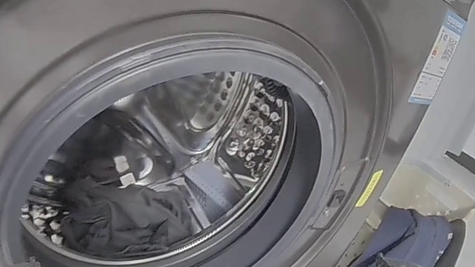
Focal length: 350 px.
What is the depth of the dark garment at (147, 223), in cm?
49.0
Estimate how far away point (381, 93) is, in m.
0.321
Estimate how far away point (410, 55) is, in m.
0.312
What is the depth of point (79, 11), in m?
0.180
